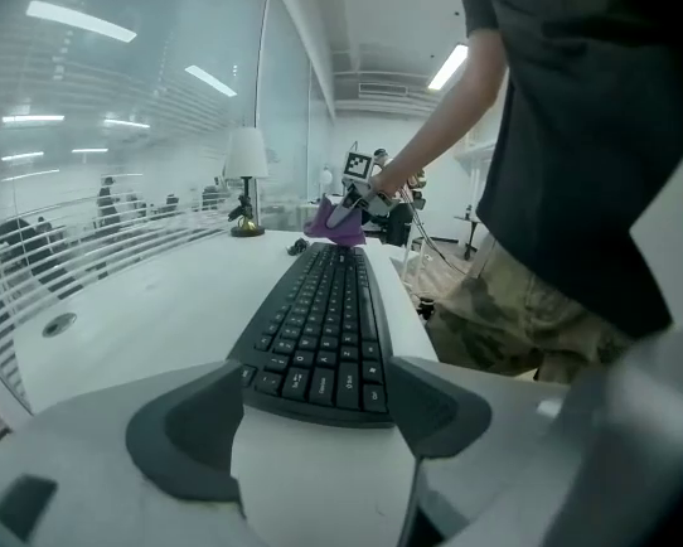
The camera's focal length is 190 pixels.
(1) How distant is pixel column 401, row 311 from pixel column 211, row 340? [mm]
Solution: 250 millimetres
(2) How distant is pixel column 184, row 187 from pixel column 306, row 364? [mm]
Solution: 661 millimetres
(3) How distant is pixel column 242, row 103 from pixel column 407, row 102? [mm]
Solution: 3913 millimetres
(4) How far is pixel column 469, row 159 from where the picture was taken? [mm]
Solution: 3604 millimetres
(5) What's the range from the camera to pixel column 401, row 311? [mm]
Solution: 272 millimetres
